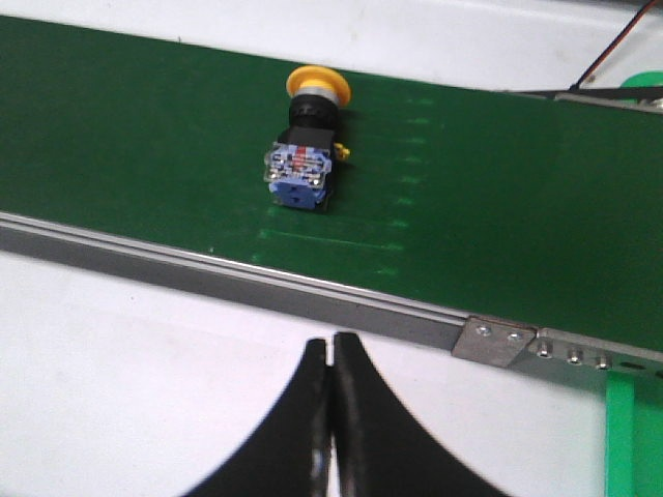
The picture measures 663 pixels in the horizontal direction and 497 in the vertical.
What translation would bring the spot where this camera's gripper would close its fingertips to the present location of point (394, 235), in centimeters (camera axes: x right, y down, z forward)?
(3.3, -3.2, 16.3)

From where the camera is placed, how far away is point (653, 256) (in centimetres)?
26.8

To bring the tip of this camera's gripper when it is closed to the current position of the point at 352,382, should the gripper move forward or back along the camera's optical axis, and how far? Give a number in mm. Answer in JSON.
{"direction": "back", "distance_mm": 27}

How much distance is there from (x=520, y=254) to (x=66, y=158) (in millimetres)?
268

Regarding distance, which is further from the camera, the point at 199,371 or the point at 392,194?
the point at 199,371

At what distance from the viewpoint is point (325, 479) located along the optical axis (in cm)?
6.6

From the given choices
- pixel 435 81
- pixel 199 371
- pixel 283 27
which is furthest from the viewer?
pixel 283 27

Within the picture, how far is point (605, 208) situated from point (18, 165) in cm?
34.0

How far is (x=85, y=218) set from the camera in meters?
0.291

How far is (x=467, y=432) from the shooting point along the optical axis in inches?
11.68

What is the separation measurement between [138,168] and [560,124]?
25.3 cm

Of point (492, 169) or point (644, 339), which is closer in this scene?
point (644, 339)

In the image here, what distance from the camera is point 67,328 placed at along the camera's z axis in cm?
33.2

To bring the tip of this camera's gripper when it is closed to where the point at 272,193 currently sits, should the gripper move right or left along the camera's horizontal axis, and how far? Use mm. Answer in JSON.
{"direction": "left", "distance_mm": 35}

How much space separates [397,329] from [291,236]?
0.292ft

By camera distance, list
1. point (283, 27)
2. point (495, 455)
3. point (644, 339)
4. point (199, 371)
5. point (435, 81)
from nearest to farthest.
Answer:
point (644, 339)
point (495, 455)
point (199, 371)
point (435, 81)
point (283, 27)

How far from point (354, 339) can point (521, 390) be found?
0.234 meters

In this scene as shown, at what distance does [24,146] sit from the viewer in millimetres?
315

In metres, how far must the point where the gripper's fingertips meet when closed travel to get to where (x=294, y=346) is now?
0.210

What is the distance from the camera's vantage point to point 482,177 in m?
0.293

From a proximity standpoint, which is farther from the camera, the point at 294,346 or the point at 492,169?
the point at 294,346

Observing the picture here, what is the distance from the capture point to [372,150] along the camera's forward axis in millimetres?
303

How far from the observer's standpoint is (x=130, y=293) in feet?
1.119

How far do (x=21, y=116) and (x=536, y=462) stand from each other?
1.222 ft

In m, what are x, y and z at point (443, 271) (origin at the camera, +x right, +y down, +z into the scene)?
(0.061, 0.019, 0.269)

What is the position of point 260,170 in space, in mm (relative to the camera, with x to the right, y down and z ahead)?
(-40, -39, 300)

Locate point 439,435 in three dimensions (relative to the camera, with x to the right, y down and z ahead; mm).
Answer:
(64, 115, 297)
